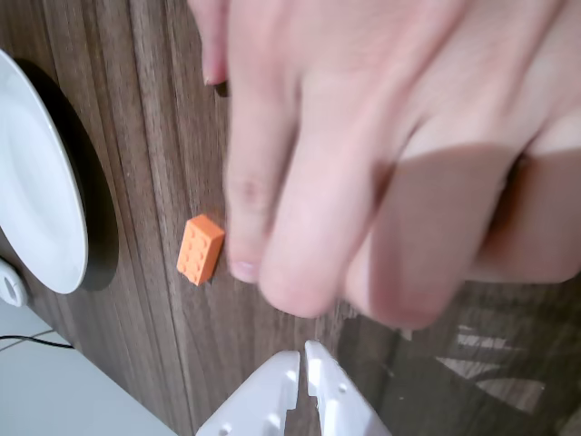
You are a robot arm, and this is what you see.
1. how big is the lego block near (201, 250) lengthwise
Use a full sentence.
A ruler laid along the lego block near (201, 250) would read about 35 millimeters.
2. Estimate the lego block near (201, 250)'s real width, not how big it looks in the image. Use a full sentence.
In reality, the lego block near (201, 250) is 20 millimeters wide.
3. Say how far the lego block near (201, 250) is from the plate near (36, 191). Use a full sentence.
distance from the lego block near (201, 250) to the plate near (36, 191) is roughly 203 millimeters
